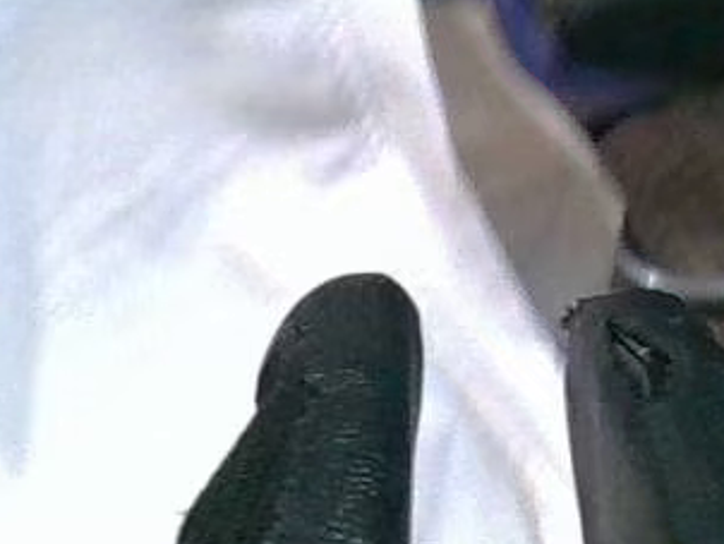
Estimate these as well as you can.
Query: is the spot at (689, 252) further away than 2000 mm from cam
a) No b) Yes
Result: a
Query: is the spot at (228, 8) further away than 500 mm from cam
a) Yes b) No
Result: b
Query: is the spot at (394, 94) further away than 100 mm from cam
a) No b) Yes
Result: b
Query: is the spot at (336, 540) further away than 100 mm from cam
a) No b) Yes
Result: a
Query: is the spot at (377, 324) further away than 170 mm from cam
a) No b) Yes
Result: a
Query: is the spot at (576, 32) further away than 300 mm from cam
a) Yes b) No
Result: b
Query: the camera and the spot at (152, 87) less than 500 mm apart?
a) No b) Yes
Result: b
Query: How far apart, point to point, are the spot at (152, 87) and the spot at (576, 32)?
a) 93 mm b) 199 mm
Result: a
